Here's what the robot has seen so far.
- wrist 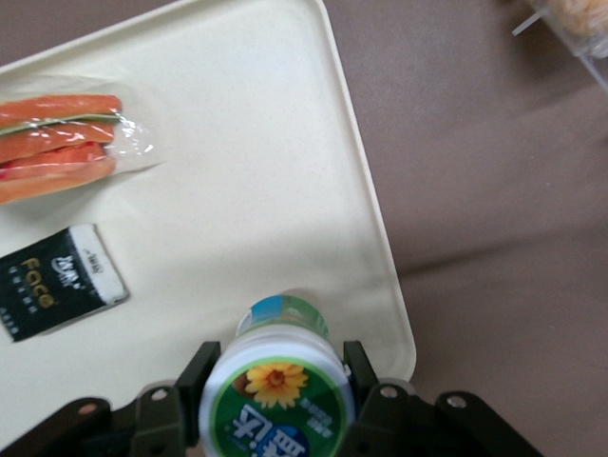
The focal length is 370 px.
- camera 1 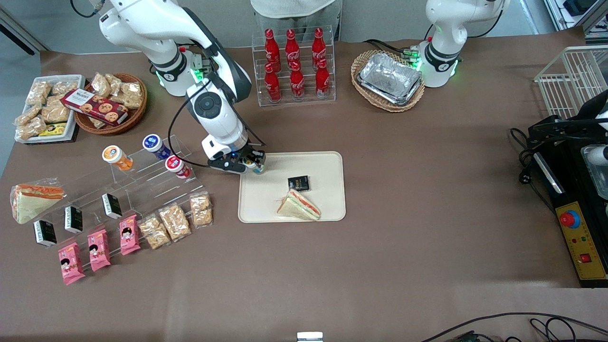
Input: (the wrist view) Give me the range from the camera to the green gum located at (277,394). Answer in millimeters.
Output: About 125mm
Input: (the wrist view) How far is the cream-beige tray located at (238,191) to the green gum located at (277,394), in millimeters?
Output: About 138mm
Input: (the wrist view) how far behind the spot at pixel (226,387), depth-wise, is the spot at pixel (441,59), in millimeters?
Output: About 87mm
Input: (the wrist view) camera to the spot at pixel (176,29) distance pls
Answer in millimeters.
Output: About 221mm
